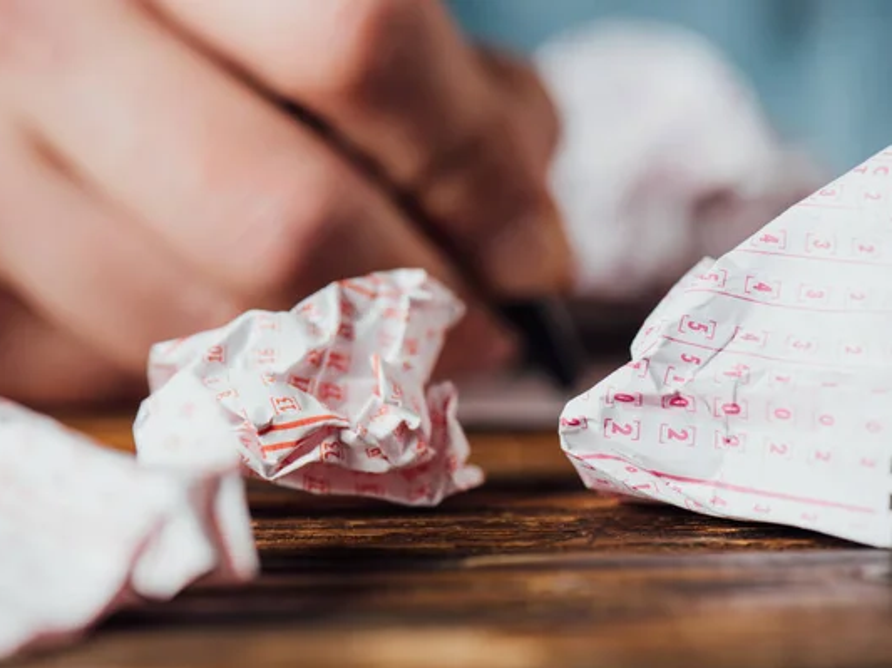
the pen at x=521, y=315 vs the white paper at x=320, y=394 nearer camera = the white paper
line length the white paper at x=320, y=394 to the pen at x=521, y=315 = 0.062 m
